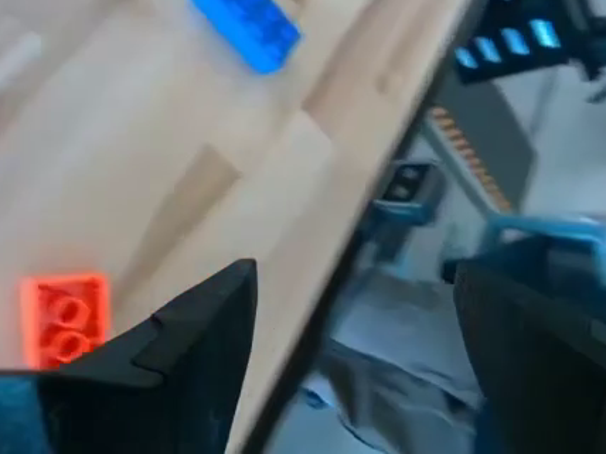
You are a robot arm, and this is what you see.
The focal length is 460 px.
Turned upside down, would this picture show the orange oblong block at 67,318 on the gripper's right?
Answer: yes
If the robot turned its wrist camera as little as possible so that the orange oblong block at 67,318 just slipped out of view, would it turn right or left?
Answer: right
